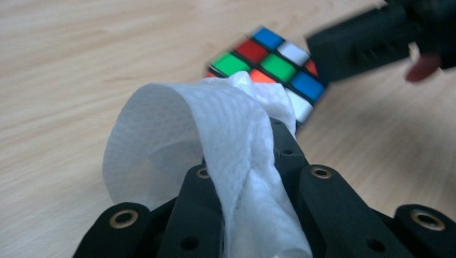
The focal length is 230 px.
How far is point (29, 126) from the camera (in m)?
0.141
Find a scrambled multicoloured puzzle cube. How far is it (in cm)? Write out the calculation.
Pixel: (275, 61)
Endpoints: (232, 49), (320, 94)
Apparent span = √((320 − 232)² + (94 − 49)²) = 99 px
Actual span ≈ 5.3 cm
Depth = focal length × actual span / apparent span = 230 × 5.3 / 99 = 12.3 cm
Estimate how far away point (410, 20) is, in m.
0.100
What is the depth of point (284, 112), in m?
0.095
